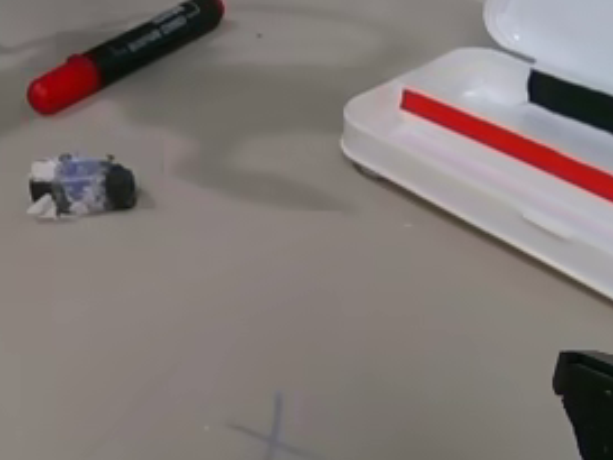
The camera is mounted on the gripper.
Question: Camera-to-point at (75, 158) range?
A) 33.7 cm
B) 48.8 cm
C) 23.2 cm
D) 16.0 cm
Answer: A) 33.7 cm

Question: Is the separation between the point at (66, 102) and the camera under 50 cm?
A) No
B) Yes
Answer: B) Yes

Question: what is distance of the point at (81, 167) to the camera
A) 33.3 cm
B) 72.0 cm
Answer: A) 33.3 cm

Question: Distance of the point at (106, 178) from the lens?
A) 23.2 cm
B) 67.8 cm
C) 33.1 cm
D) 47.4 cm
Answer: C) 33.1 cm

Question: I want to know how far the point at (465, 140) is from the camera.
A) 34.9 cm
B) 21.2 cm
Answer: A) 34.9 cm

